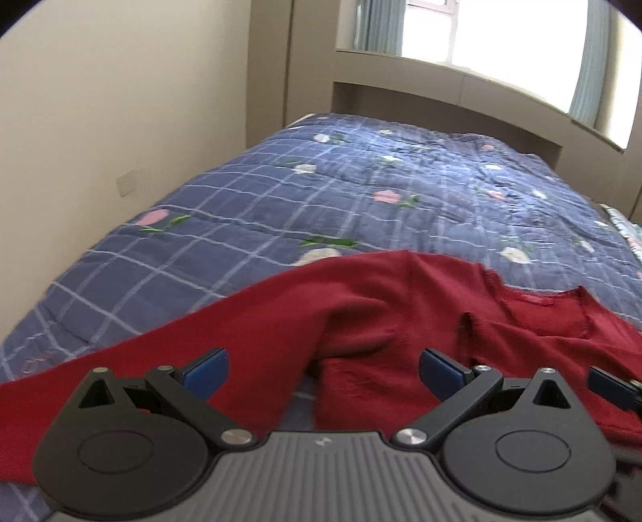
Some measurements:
Looking through the camera, the beige wall at [100, 120] is about 72.7 centimeters away.
Along the camera's viewing axis, the dark red knit sweater at [361, 321] is 22.5 centimeters out.
A straight line from the dark red knit sweater at [361, 321] to the beige wall at [100, 120] would be 114.6 centimeters long.
The depth of the surface at [240, 43] is 125.3 centimeters.
